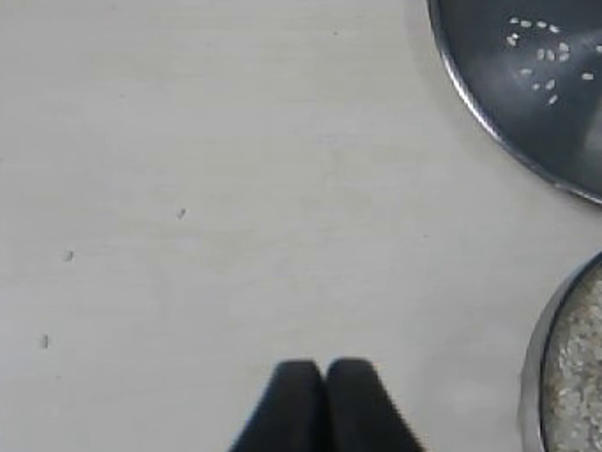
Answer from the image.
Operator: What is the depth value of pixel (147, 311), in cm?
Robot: 33.7 cm, roughly.
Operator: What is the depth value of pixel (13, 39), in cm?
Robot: Looks like 36.2 cm.
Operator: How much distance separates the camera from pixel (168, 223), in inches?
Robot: 13.8 in, roughly.
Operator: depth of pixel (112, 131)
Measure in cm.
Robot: Roughly 35.7 cm from the viewpoint.
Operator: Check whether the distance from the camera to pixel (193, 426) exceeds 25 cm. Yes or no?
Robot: yes
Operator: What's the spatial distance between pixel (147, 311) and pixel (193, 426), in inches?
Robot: Looks like 1.8 in.
